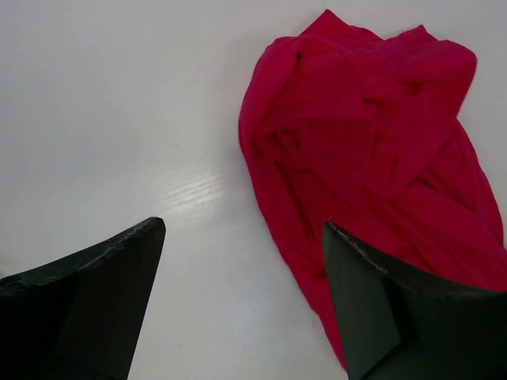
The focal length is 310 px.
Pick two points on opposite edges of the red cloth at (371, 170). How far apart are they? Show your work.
Real size ≈ 20.0 cm
Edge pixels: (266, 220), (463, 128)
Apparent size = √((463 - 266)² + (220 - 128)²) = 217 px
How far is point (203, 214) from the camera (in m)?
0.312
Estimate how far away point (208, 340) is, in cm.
32.8
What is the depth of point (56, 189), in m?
0.313
